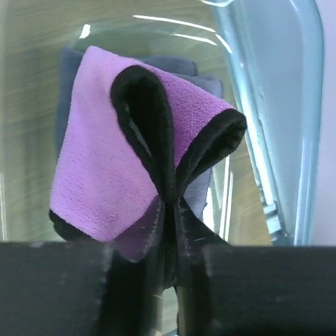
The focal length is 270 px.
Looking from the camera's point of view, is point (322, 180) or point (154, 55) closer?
point (154, 55)

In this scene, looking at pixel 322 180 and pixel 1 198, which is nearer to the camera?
pixel 1 198

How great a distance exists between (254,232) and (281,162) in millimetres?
99

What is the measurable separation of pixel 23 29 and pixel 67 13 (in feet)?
0.147

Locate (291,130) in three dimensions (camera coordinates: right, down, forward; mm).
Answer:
(153, -48, 336)

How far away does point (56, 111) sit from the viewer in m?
0.268

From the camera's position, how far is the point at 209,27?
0.975 feet

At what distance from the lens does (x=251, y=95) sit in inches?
12.57

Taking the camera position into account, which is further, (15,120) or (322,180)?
(322,180)

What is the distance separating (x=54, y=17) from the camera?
25.8 cm

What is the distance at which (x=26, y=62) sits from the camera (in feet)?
0.842

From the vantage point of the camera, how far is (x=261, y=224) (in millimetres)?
359

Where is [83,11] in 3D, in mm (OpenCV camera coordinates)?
(-84, -156, 263)

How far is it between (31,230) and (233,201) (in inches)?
9.18

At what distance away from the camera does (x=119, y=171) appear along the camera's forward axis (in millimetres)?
176

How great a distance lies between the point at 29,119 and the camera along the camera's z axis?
0.265m

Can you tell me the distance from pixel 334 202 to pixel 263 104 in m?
0.154
